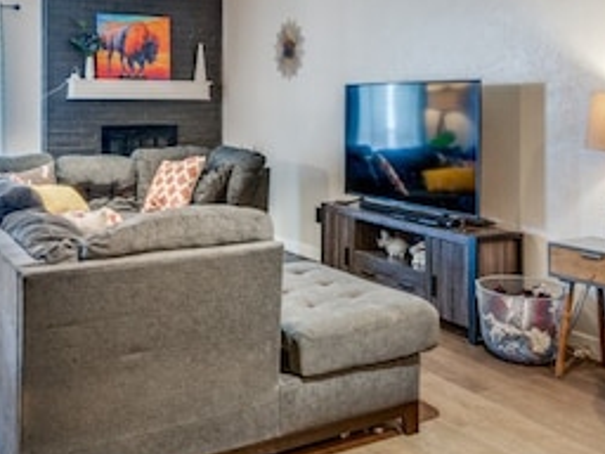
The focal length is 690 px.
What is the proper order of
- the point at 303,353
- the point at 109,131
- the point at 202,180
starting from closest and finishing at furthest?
the point at 303,353 → the point at 202,180 → the point at 109,131

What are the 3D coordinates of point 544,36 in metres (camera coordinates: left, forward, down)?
(-1.32, 3.89, -1.07)

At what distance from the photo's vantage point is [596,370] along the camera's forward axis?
3.75 m

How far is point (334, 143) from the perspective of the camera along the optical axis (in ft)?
17.6

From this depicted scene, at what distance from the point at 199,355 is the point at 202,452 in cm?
33

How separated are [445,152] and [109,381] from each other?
2583mm

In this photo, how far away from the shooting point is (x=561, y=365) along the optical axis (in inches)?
143

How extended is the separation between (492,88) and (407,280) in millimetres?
1238

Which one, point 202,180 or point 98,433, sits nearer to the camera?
point 98,433

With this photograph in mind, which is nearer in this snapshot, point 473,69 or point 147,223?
point 147,223

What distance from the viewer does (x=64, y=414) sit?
2080 millimetres

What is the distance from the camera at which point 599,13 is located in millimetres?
3631

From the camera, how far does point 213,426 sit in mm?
2397

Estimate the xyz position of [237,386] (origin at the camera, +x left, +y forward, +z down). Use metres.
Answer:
(0.23, 2.42, 0.51)

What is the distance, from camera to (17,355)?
6.55ft

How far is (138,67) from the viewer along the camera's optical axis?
241 inches

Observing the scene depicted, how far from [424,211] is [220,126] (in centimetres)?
307

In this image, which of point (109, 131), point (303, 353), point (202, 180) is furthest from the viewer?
point (109, 131)

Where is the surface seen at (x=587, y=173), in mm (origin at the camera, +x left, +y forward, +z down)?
(-1448, 3828, -314)

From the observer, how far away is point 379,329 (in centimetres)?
274

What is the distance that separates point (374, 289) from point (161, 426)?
1.18m

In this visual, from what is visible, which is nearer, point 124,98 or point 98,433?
point 98,433

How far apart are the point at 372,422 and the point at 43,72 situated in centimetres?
437
